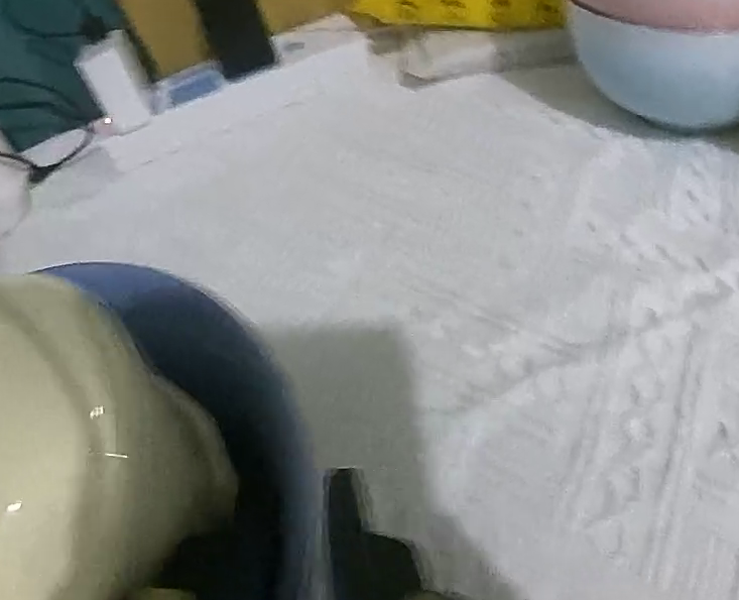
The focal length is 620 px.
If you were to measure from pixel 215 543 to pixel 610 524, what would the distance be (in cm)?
11.8

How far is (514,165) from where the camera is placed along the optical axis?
0.28 metres

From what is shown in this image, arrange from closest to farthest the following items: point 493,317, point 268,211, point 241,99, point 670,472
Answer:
point 670,472 < point 493,317 < point 268,211 < point 241,99

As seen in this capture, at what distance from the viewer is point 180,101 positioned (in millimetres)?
367

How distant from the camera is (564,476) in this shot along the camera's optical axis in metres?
0.17

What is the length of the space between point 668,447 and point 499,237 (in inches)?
4.46

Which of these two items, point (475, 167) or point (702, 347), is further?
point (475, 167)

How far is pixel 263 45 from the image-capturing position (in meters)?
0.36

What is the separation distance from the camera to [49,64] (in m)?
0.40

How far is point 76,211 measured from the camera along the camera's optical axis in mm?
355

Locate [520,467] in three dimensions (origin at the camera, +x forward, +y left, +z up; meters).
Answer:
(0.179, -0.046, -0.050)

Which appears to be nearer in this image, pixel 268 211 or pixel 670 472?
pixel 670 472

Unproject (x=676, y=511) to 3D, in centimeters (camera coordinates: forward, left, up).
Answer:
(15.5, -9.0, -5.9)

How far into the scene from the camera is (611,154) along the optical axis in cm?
27.1

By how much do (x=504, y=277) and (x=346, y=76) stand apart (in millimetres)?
204

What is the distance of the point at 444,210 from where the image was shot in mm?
271

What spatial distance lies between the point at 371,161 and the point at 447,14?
4.56 inches

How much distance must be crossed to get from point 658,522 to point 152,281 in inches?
5.98

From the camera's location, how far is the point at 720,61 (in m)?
0.21

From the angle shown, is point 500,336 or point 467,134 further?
point 467,134

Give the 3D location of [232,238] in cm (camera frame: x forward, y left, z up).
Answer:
(29.4, 6.6, 3.0)

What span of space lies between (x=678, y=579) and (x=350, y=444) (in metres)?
0.11

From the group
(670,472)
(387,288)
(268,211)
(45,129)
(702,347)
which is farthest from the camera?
(45,129)
